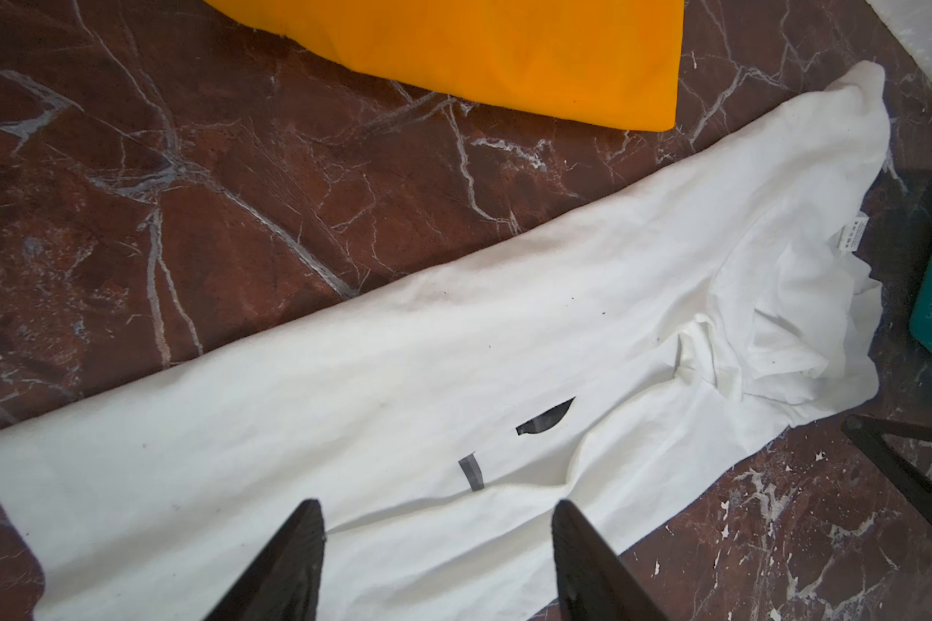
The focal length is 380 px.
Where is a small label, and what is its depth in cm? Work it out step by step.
Position in the image: (853, 231)
Opposite edges: (845, 251), (860, 212)
Apparent size = √((860 - 845)² + (251 - 212)²) = 42 px
Real size ≈ 3.8 cm
Depth = focal length × real size / apparent size = 380 × 3.8 / 42 = 34.4 cm
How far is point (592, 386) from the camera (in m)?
0.278
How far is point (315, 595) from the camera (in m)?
0.088
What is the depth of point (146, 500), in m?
0.189
